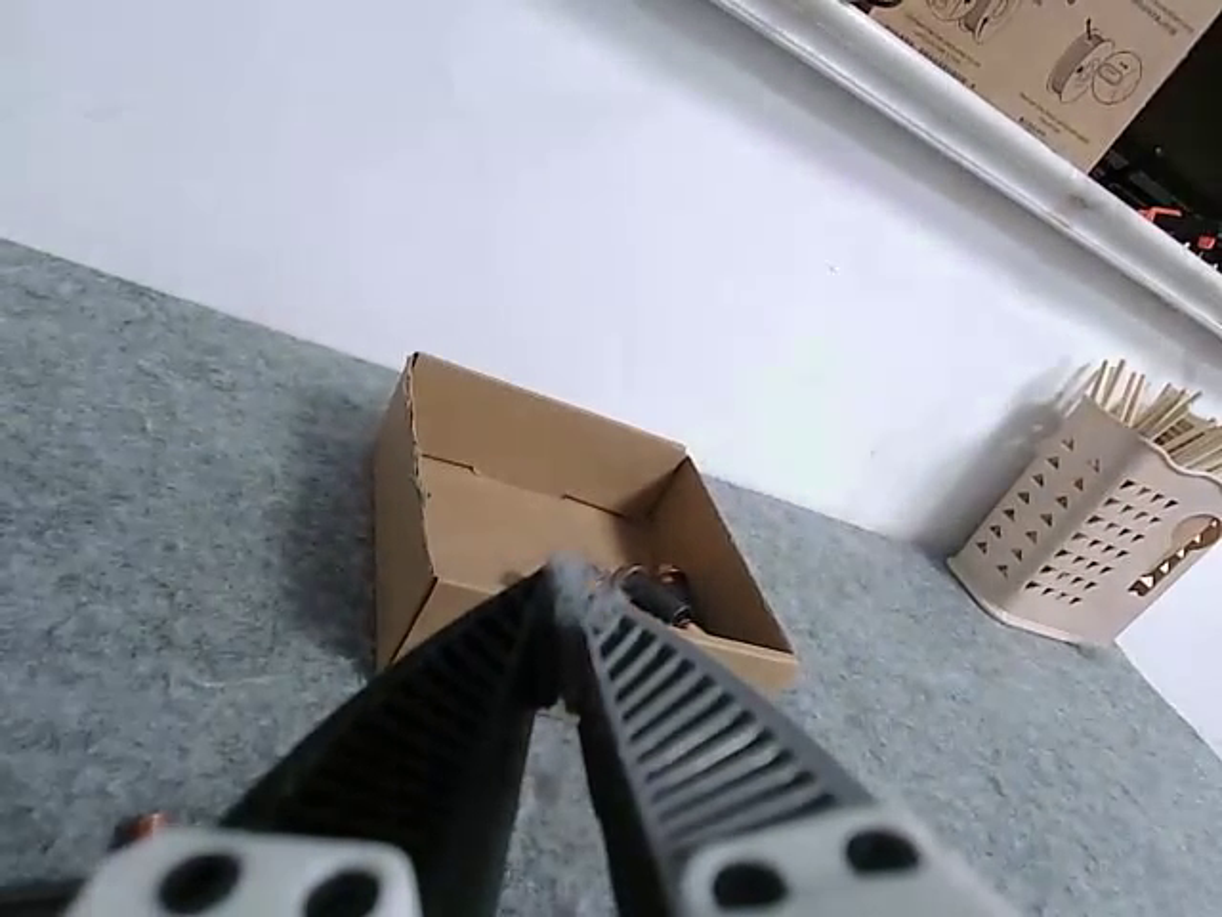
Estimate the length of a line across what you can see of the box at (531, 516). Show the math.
Physical size ≈ 16.2 cm
Edges: (374, 508), (727, 528)
Size in pixels = sqrt((727 - 374)^2 + (528 - 508)^2) = 354 px
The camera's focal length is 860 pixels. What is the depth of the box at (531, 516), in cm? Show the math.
Distance = focal length * physical size / size in pixels = 860 * 16.2 / 354 = 39.4 cm
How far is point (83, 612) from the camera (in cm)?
25.2
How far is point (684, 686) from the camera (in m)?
0.103
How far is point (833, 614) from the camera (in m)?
0.495
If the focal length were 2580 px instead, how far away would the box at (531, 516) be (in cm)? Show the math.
Distance = focal length * physical size / size in pixels = 2580 * 16.2 / 354 = 118.1 cm
